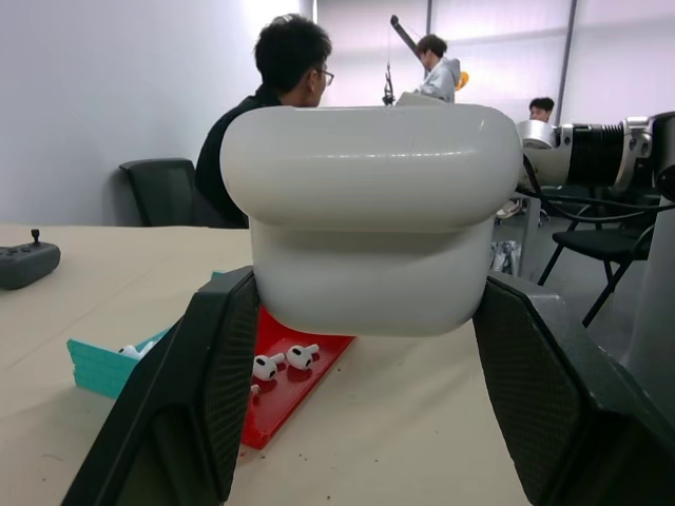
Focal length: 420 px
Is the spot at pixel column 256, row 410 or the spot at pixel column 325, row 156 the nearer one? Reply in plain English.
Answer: Pretty sure it's the spot at pixel column 325, row 156.
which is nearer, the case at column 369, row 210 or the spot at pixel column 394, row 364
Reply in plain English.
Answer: The case at column 369, row 210, I think.
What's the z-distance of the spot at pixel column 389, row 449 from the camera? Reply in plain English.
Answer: The depth is 8.8 inches.
